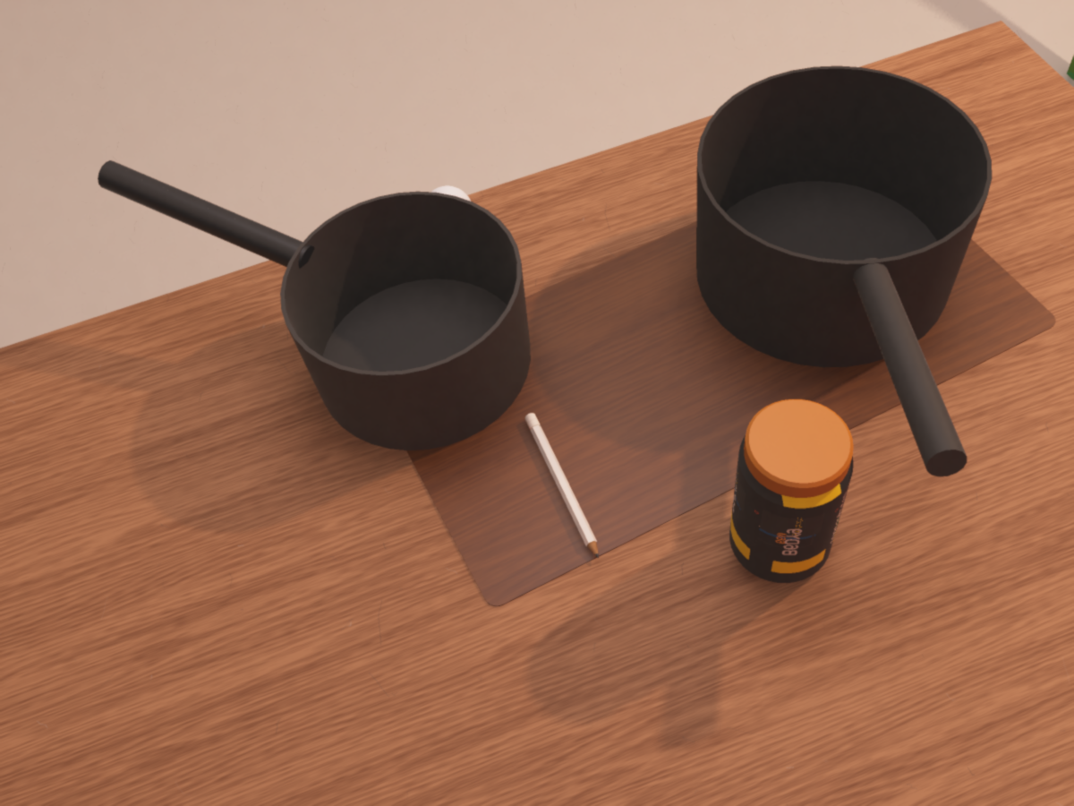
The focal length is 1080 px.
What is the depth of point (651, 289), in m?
0.85
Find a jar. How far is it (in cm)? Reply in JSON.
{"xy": [789, 490], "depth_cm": 60.7}
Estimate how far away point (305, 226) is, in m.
1.97
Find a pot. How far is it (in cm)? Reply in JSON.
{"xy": [843, 201], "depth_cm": 88.4}
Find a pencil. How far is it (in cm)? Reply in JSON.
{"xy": [562, 484], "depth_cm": 74.9}
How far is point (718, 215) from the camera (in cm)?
74.2
